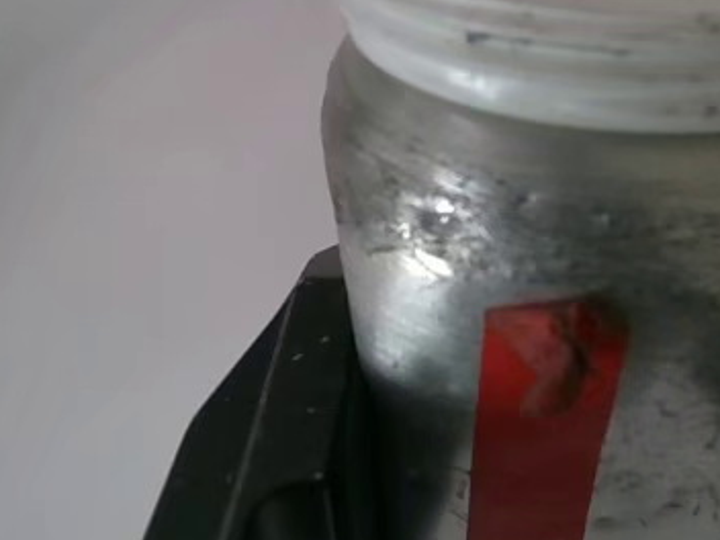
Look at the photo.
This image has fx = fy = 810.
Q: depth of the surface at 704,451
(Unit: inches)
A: approx. 2.4 inches
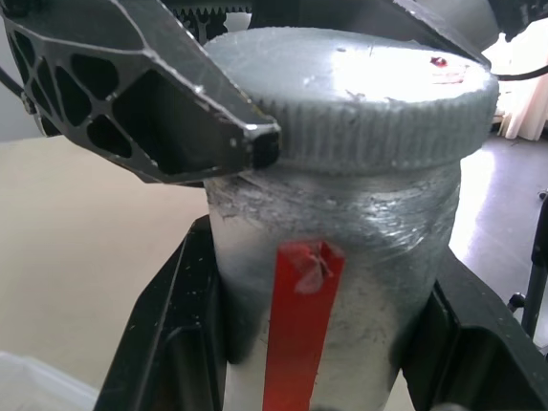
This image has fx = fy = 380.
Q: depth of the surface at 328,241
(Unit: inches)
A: approx. 2.2 inches
